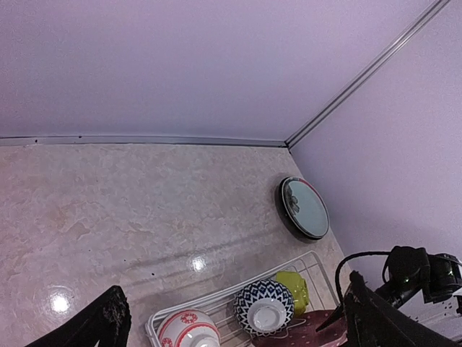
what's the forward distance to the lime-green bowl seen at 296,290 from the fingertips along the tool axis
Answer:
~0.247 meters
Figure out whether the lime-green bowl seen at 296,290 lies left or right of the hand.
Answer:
right
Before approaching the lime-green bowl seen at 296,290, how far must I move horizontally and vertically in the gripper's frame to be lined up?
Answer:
right: 0.127 meters and down: 0.318 meters
